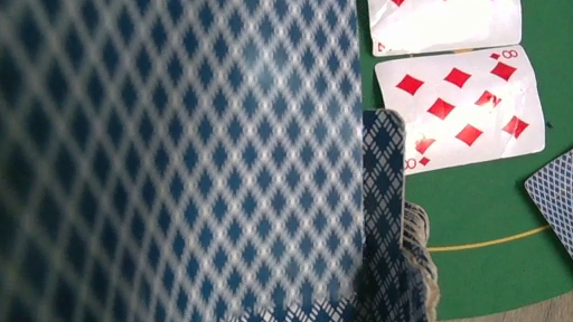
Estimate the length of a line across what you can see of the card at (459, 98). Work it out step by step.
True size ≈ 5.8 cm
Edges: (452, 54), (471, 162)
Apparent size = √((471 - 452)² + (162 - 54)²) = 110 px
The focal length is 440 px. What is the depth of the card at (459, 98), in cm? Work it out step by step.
Distance = focal length × true size / apparent size = 440 × 5.8 / 110 = 23.2 cm
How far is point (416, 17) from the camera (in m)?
0.228
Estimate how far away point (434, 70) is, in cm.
23.0
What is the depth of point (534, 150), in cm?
23.3
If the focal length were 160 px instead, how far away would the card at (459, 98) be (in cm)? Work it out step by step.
Distance = focal length × true size / apparent size = 160 × 5.8 / 110 = 8.4 cm
